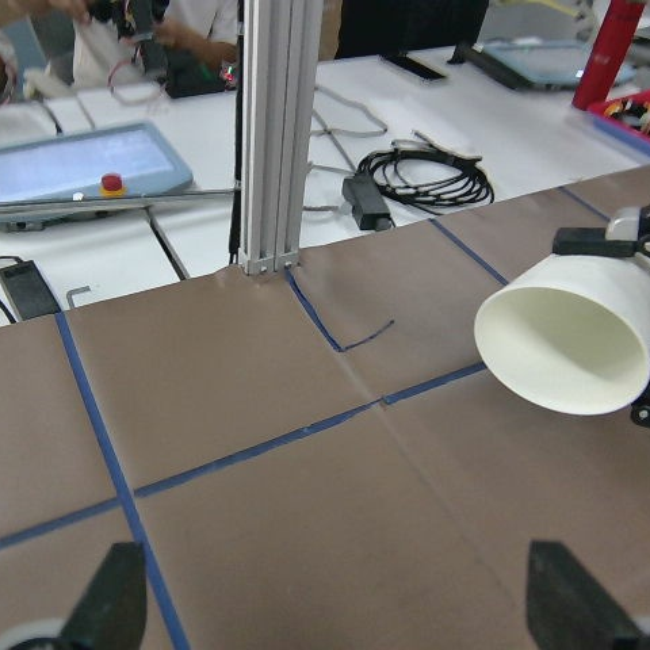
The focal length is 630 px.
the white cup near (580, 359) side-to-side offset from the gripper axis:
7.7 inches right
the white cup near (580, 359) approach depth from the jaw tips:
12.1 inches
